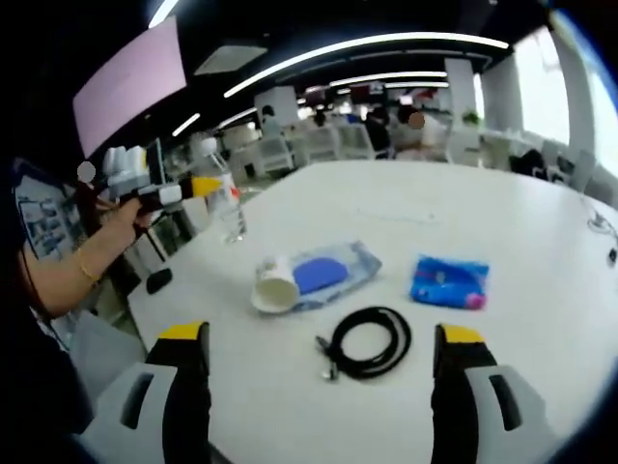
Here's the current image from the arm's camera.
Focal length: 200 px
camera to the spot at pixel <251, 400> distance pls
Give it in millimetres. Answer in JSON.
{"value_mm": 189}
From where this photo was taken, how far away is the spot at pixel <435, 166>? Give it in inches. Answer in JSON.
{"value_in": 31.1}
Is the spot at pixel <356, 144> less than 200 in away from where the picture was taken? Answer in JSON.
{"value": true}
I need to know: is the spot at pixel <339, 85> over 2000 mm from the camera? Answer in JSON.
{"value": true}
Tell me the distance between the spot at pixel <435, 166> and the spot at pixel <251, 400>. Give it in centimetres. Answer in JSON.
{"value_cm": 101.0}
